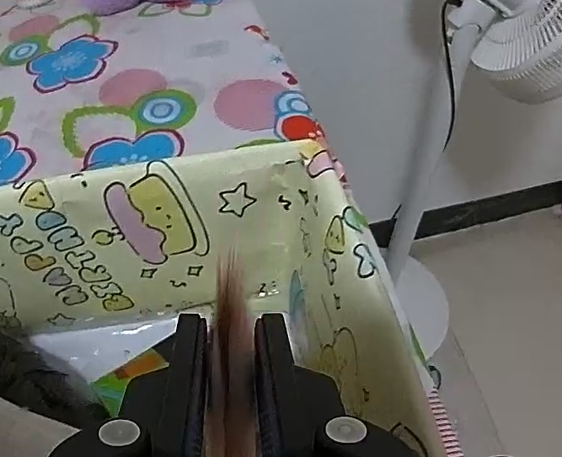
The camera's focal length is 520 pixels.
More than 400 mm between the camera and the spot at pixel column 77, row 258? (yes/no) No
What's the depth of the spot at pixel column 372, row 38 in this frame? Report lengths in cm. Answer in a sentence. The spot at pixel column 372, row 38 is at a depth of 75.2 cm.
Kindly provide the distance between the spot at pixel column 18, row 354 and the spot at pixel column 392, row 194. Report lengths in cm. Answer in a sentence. In the real scene, the spot at pixel column 18, row 354 and the spot at pixel column 392, row 194 are separated by 92.1 cm, point to point.
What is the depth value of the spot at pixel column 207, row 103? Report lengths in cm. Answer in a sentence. Measured from the camera, the spot at pixel column 207, row 103 is 36.4 cm away.
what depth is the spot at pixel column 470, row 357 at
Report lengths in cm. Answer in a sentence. The camera sees the spot at pixel column 470, row 357 at a depth of 102.2 cm.
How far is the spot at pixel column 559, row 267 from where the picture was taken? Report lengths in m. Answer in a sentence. The distance from the camera to the spot at pixel column 559, row 267 is 1.156 m.
